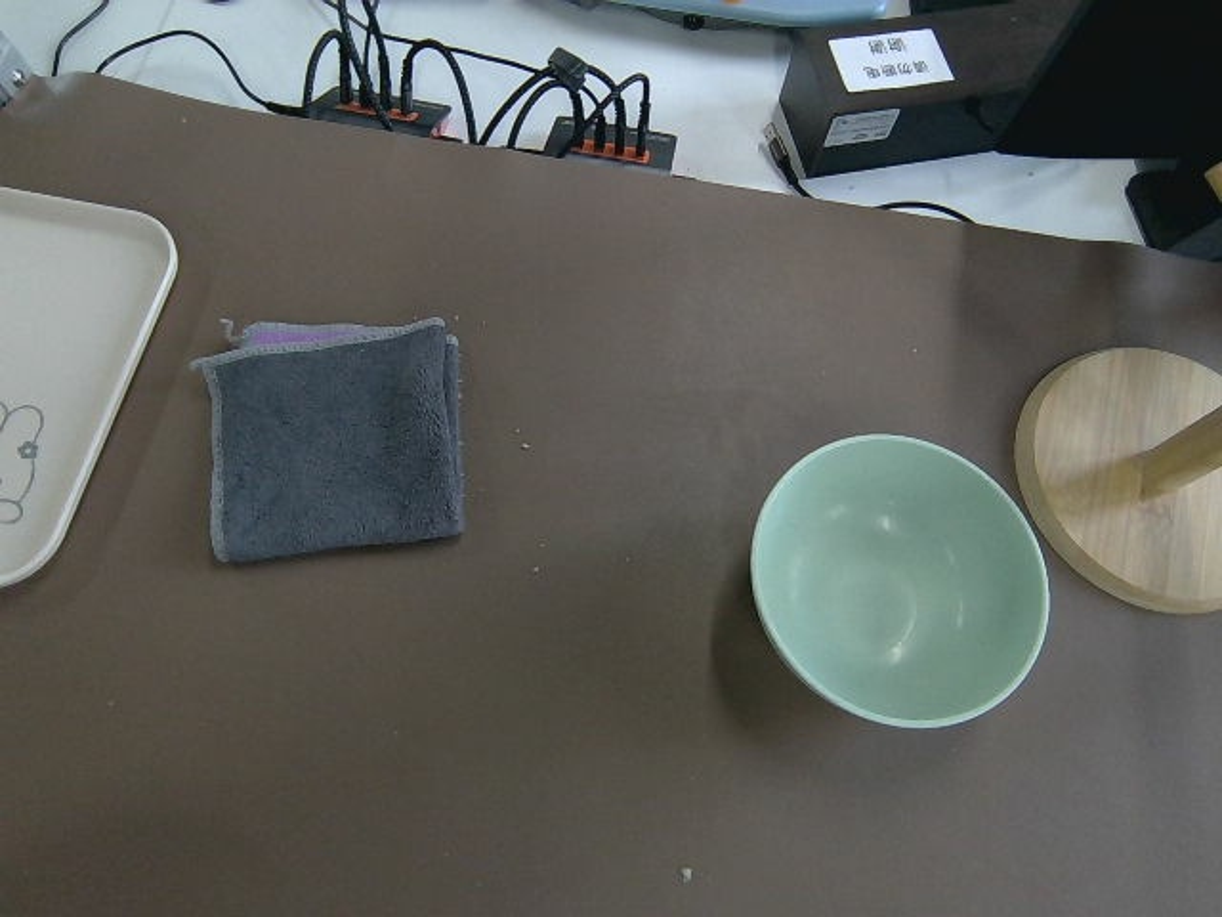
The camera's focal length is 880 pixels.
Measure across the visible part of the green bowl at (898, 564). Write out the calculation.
Real size ≈ 13.3 cm
Edges: (789, 471), (1010, 692)
Size in the image = √((1010 - 789)² + (692 - 471)²) = 313 px
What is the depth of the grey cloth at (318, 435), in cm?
44.7
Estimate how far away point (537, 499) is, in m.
0.460
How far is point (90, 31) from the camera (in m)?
0.702
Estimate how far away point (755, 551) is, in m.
0.394
